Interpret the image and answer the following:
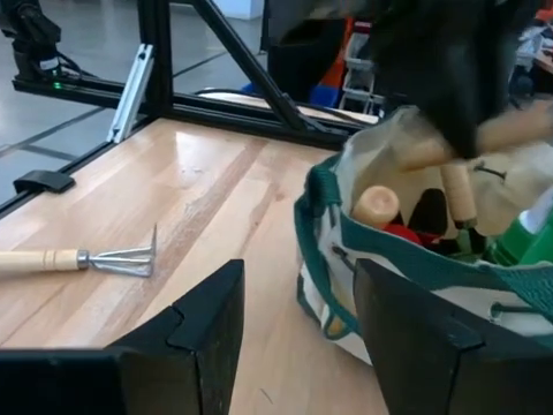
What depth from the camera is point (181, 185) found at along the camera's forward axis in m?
0.419

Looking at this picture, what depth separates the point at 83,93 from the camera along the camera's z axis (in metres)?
0.611

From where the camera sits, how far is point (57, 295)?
270 mm

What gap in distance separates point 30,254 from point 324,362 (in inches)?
9.23

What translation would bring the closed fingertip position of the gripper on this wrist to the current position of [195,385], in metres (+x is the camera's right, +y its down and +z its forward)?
(-0.019, 0.009, -0.051)

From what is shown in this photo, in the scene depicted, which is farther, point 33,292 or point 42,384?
point 33,292

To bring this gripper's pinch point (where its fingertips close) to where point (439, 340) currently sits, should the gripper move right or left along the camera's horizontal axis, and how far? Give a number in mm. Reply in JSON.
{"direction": "right", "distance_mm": 21}

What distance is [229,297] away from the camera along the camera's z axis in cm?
8.0

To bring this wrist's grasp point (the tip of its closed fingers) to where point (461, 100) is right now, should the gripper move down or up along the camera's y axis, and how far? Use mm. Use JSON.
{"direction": "up", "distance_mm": 71}

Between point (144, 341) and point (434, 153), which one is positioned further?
point (434, 153)

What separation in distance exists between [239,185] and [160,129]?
191 mm

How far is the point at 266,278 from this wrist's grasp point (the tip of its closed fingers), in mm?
206

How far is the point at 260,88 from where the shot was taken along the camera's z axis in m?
0.511

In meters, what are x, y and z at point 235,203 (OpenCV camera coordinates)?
(-0.044, -0.004, 0.398)

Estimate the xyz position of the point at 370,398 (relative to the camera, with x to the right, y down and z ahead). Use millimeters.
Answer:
(58, 119, 233)

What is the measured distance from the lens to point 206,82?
3.152m

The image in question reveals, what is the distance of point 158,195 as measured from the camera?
0.397 metres

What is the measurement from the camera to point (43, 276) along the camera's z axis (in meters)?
0.285

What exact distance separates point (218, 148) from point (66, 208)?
211mm

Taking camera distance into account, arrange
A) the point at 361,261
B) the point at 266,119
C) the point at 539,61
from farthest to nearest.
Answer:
the point at 539,61, the point at 266,119, the point at 361,261

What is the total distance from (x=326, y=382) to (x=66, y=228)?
26.3cm

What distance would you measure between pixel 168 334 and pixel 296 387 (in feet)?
0.644

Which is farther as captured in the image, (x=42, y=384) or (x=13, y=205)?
(x=13, y=205)

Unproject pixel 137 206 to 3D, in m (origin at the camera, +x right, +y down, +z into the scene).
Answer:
(-0.143, 0.000, 0.377)

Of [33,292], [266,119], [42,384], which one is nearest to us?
[42,384]

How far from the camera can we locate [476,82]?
19.5 centimetres

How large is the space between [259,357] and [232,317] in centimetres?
18.0
